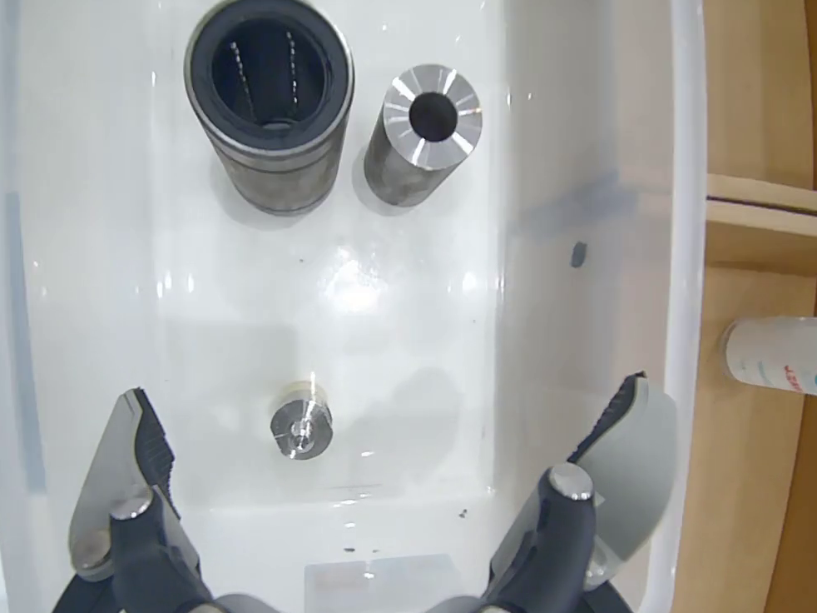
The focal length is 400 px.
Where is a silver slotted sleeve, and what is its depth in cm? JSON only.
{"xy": [424, 136], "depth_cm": 15.6}
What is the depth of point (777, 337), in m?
0.19
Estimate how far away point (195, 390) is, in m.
0.19
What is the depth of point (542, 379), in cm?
18.3
